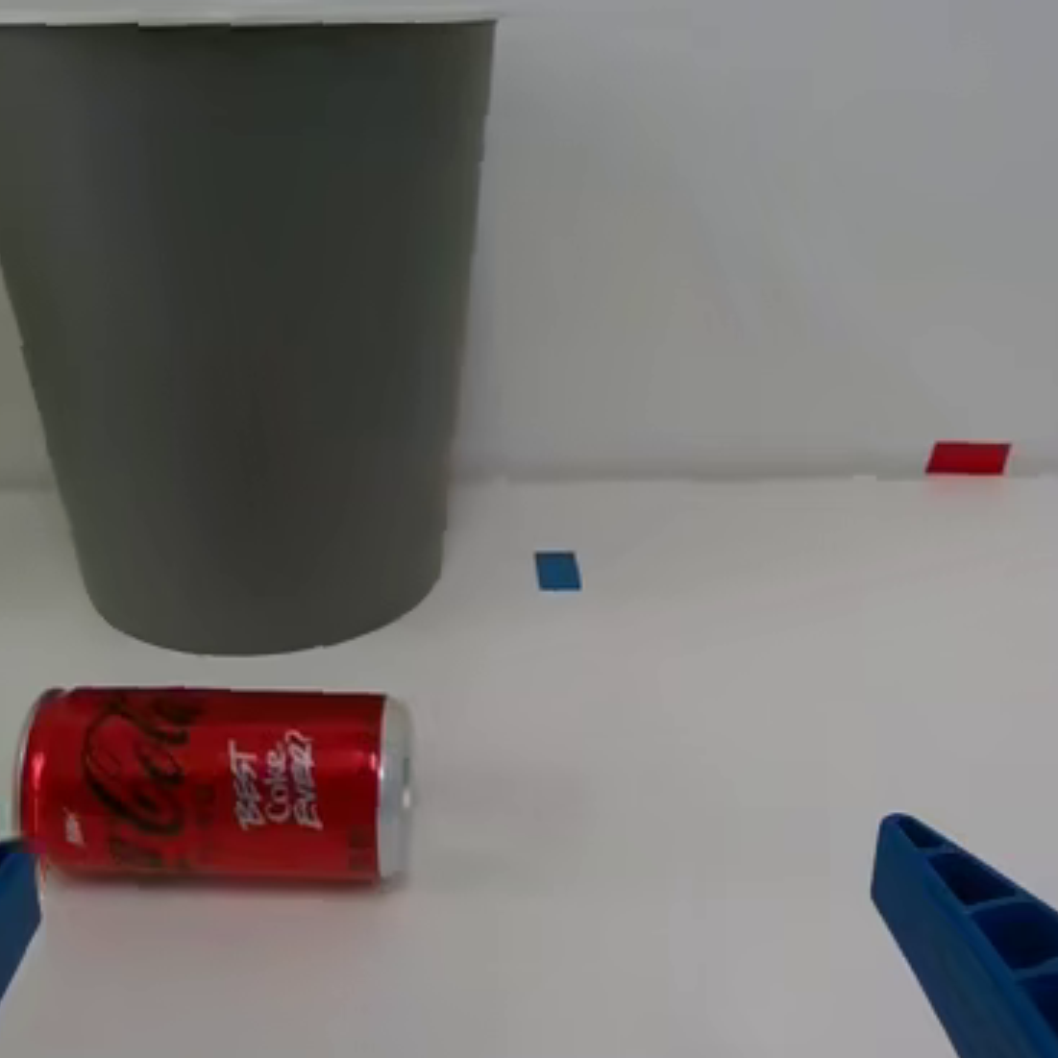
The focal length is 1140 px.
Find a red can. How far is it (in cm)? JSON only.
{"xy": [211, 785], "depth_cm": 30.3}
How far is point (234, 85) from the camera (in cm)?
33.5
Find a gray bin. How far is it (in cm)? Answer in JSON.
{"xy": [229, 327], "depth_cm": 37.8}
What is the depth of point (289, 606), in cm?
43.7
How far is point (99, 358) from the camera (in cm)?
39.0
